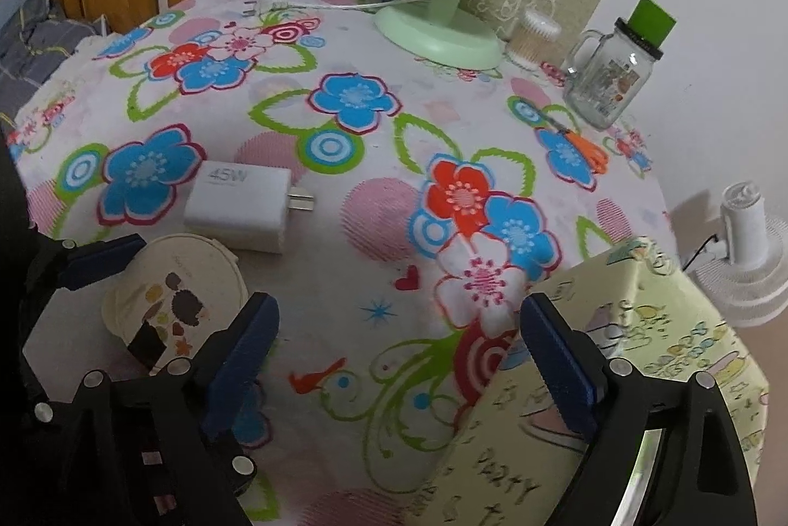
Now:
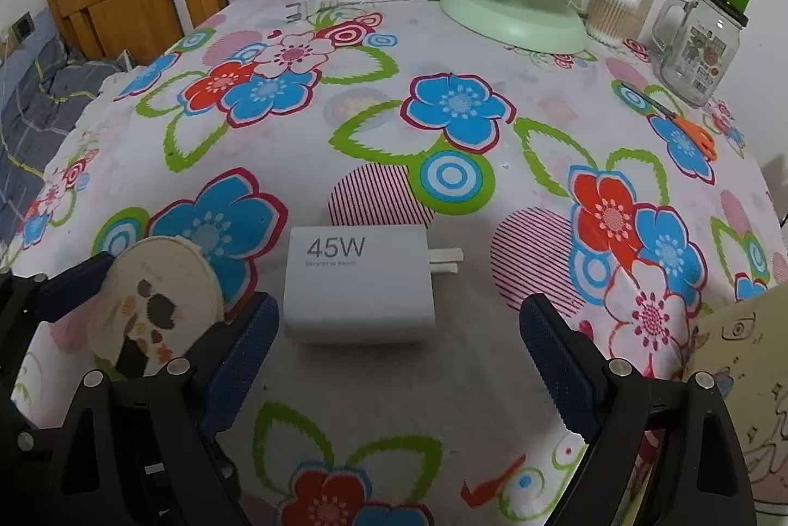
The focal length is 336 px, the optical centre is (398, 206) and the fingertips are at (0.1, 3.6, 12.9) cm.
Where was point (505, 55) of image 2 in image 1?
[412, 64]
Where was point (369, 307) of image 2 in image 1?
[239, 213]
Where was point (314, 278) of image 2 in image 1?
[209, 191]
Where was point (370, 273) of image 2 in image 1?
[245, 194]
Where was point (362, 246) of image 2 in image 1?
[245, 176]
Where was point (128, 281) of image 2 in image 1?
[85, 193]
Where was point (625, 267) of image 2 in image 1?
[465, 235]
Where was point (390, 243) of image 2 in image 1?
[263, 178]
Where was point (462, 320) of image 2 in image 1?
[310, 246]
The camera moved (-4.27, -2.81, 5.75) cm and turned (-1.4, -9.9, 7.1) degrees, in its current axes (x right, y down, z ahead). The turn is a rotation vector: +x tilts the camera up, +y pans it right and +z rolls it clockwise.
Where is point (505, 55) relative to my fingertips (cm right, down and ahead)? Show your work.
Match in image 1: (412, 64)
Lens distortion: too large to triangulate
Depth by eye ≈ 26.7 cm
Right of the camera ≈ 9.6 cm
Down from the camera ≈ -13.5 cm
From the fingertips = (right, down, depth) - fingertips = (9.6, -13.5, 26.7) - (0.1, 3.6, 12.9) = (9.5, -17.1, 13.8) cm
Between the fingers? no
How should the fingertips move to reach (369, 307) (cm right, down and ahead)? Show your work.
Match in image 1: (239, 213)
Lens distortion: small
Without the rotation = (239, 213) rotated by (1.4, 9.9, -7.1) degrees = (307, 220)
Shift in y = 220 - 307 = -87 px
Pixels from centre = 220 - 206 = 14 px
Depth = (focal length * move down - pixels from centre * move ahead) / shift = (336 * (-2.81) - 14 * 5.75) / (-87) = (-944.16 - 80.5) / (-87) = -1024.66 / (-87) = 11.8 cm
Right of the camera = (x - centre x) * depth / focal length = (369 - 398) * 11.8 / 336 = -1.0 cm
Down from the camera = (y - centre y) * depth / focal length = (307 - 206) * 11.8 / 336 = 3.5 cm
From the fingertips = (right, down, depth) - fingertips = (-1.0, 3.5, 11.8) - (0.1, 3.6, 12.9) = (-1.1, -0.1, -1.1) cm
Between the fingers? yes
